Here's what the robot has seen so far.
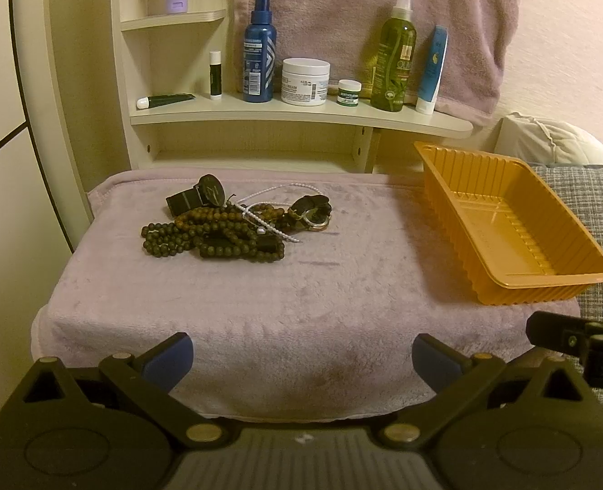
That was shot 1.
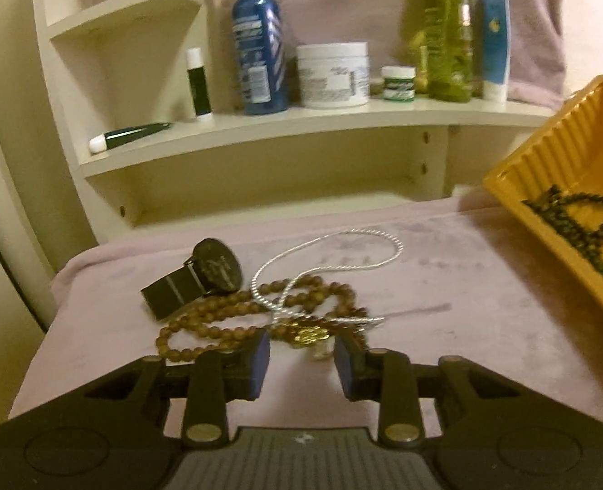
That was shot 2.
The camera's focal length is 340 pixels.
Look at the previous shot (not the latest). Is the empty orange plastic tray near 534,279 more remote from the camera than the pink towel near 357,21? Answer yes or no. no
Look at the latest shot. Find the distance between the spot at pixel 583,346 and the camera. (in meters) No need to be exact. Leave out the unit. 0.15
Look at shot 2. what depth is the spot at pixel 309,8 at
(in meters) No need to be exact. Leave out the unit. 0.26
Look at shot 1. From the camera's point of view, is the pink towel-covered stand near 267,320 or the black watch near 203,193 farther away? black watch
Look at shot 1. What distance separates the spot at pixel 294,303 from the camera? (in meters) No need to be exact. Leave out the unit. 0.29
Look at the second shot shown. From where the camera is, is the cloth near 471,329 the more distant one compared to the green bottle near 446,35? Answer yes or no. no
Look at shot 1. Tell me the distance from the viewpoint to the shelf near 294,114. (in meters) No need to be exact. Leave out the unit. 0.40
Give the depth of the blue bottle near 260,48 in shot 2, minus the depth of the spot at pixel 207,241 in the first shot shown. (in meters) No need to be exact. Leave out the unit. -0.08
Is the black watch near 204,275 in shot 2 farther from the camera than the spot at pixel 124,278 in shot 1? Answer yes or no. no
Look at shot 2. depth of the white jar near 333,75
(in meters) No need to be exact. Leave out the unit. 0.25
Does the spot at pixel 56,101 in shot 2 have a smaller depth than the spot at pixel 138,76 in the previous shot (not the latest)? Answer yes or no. yes
